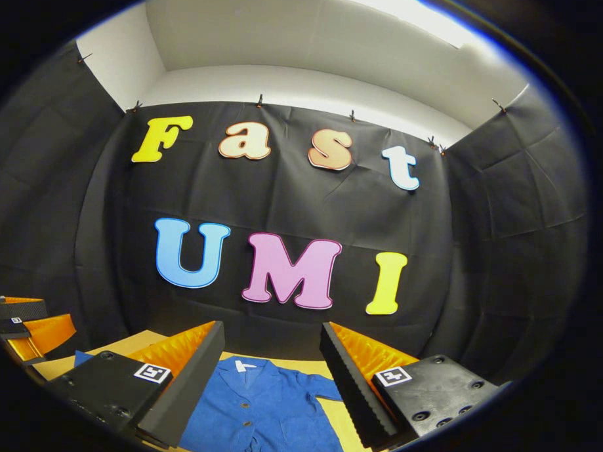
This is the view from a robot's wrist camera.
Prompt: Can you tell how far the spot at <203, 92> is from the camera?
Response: about 976mm

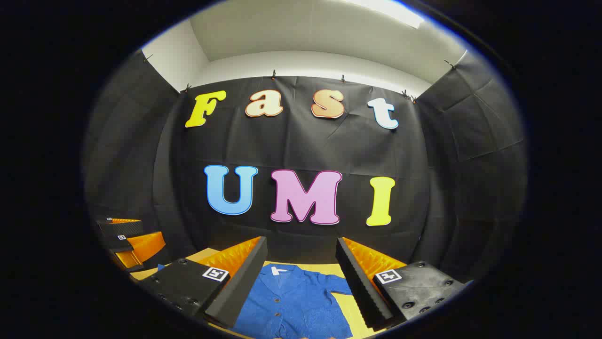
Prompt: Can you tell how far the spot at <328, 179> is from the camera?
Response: about 776mm

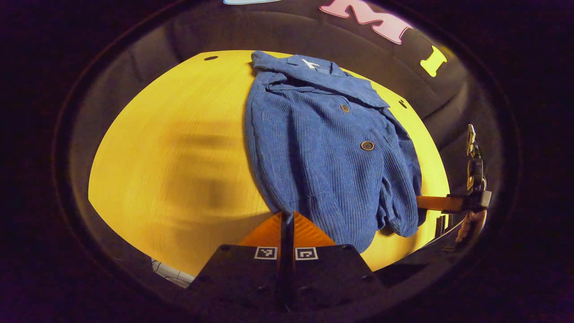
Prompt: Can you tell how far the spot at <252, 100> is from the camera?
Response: about 216mm

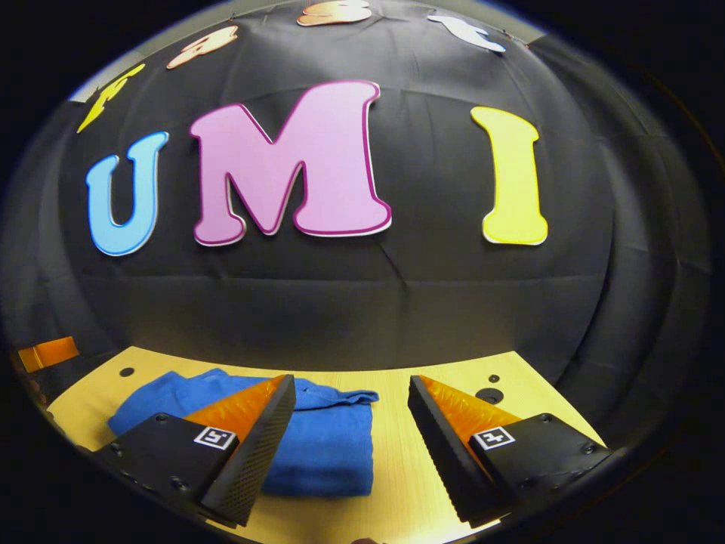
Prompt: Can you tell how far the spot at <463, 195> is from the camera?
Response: about 351mm

